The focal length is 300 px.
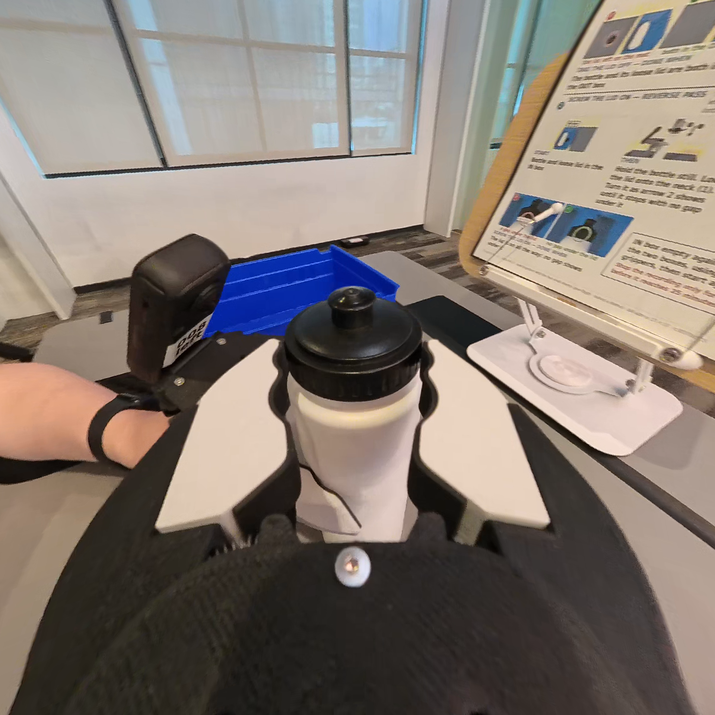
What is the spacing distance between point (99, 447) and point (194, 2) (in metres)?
2.931

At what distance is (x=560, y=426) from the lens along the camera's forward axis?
1.168 feet

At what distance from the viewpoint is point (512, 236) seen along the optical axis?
350mm

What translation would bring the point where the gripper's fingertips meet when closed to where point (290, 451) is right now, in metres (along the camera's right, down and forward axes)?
(-0.015, 0.030, -0.070)

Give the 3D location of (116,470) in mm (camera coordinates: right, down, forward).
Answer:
(-253, 119, 315)

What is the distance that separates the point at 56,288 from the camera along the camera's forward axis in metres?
1.986

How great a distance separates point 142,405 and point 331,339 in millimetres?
248

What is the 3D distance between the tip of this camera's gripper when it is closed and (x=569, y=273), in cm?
27.7

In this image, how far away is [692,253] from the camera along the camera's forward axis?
0.235 m

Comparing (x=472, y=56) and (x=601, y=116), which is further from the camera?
(x=472, y=56)

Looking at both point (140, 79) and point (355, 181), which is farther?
point (355, 181)

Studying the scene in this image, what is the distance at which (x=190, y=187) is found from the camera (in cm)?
229.3

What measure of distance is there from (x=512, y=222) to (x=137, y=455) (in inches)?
17.59

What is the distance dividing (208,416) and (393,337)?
73 mm

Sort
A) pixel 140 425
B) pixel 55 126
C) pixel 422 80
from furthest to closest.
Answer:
pixel 422 80
pixel 55 126
pixel 140 425

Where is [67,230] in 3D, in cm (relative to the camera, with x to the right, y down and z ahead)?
(-200.4, -87.6, 207.3)

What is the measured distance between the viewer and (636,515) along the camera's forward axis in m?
0.273

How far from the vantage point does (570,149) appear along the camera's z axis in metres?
0.303

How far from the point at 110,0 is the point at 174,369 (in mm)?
2866

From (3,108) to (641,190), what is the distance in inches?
115.91

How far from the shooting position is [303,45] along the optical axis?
2.250 m

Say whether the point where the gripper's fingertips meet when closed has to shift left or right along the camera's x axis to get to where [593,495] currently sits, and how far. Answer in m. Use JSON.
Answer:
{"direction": "right", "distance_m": 0.053}

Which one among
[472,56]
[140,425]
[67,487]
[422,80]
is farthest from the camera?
[422,80]

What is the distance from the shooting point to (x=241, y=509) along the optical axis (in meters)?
0.064

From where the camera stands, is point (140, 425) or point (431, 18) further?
point (431, 18)

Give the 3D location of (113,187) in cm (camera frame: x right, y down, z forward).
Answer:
(-169.3, -117.9, 208.1)

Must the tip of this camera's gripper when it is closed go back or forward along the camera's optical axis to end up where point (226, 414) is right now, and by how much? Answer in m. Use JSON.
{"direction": "back", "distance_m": 0.058}
